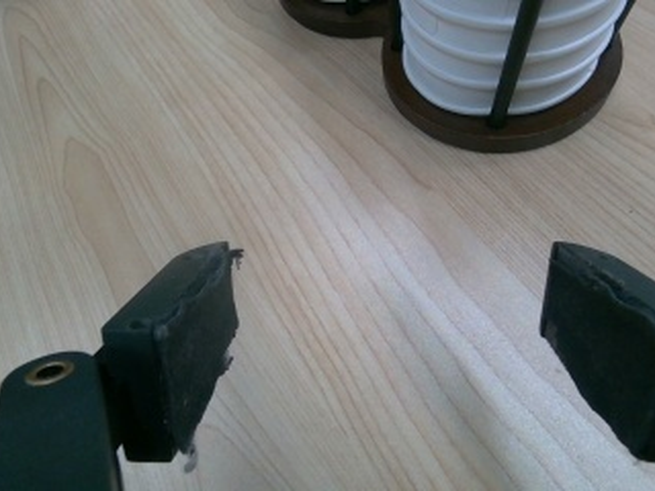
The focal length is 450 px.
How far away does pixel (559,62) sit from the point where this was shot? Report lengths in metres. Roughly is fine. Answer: Estimated at 0.16 m.
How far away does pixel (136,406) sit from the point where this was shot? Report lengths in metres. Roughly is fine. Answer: Estimated at 0.07 m.
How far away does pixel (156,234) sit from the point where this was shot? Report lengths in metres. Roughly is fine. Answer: Estimated at 0.21 m.
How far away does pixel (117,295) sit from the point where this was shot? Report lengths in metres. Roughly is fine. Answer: Estimated at 0.20 m.
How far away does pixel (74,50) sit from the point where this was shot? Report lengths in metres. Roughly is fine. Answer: Estimated at 0.28 m.
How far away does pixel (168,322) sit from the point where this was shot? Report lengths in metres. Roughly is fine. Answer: Estimated at 0.07 m.
